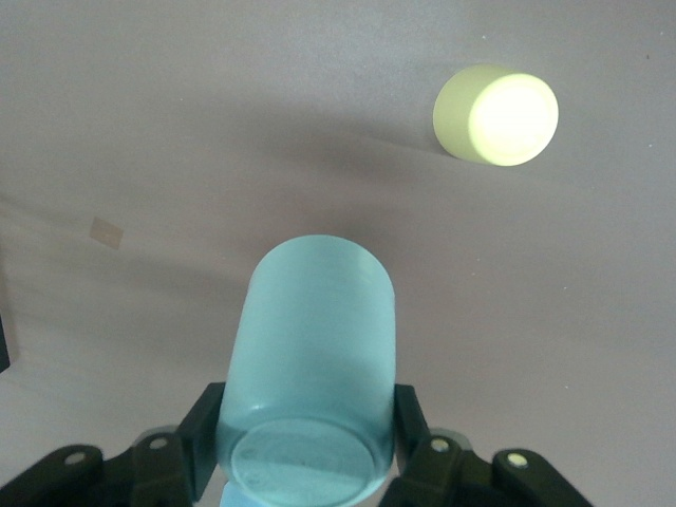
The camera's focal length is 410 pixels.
<question>Point [428, 224] — depth?
[A] 371mm [B] 659mm</question>
<answer>A</answer>
<question>Give me the range from the camera to the mat seen at [190, 306].
[A] 416mm [B] 1447mm [C] 955mm [D] 630mm</question>
<answer>A</answer>
<question>Judging by depth only, is point [381, 225] nearer to the viewer than point [337, 360]?
[A] No [B] Yes</question>
<answer>A</answer>
<question>What's the distance to point [563, 229] from the camera position?
[A] 212mm [B] 367mm [C] 635mm [D] 122mm</question>
<answer>B</answer>
<question>Depth of point [626, 370] from the viewer?
[A] 418mm [B] 186mm [C] 279mm</question>
<answer>A</answer>
<question>In the actual world, point [626, 370] is how far from point [428, 224]?
[A] 265mm [B] 559mm</question>
<answer>A</answer>
<question>Quick one: depth of point [566, 377]?
[A] 764mm [B] 425mm [C] 236mm [D] 131mm</question>
<answer>B</answer>
<question>What is the true 3D distance from point [563, 229] to the mat seen at [190, 306]?
[A] 554mm [B] 365mm</question>
<answer>B</answer>
